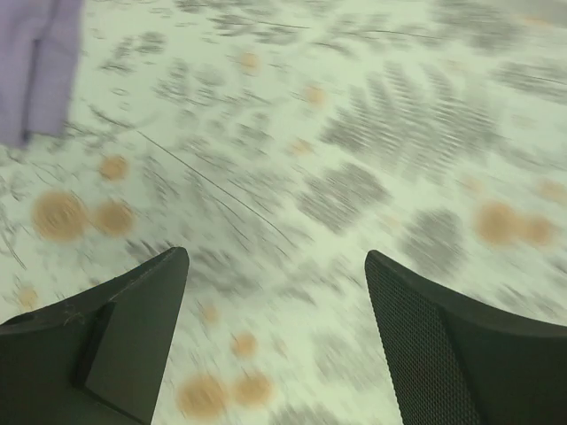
the spot at <400, 135> z distance from camera:
286 millimetres.
the spot at <456, 166> z distance from camera:
292 millimetres.
the spot at <271, 189> z distance from camera:
278 millimetres.
